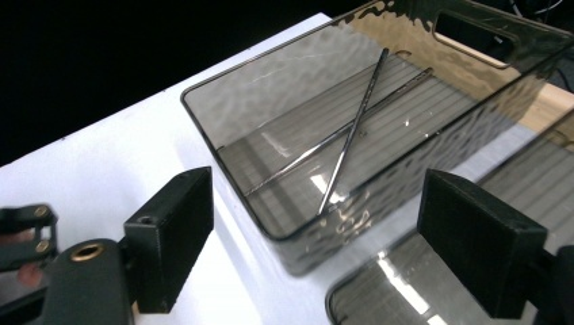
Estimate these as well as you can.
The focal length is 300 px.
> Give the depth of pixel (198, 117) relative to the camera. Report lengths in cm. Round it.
26 centimeters
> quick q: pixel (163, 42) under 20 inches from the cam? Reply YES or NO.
YES
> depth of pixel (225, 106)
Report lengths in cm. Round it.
27 centimeters
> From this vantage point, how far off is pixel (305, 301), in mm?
203 millimeters
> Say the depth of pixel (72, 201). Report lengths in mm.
285 millimeters
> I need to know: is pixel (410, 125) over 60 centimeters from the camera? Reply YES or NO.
NO
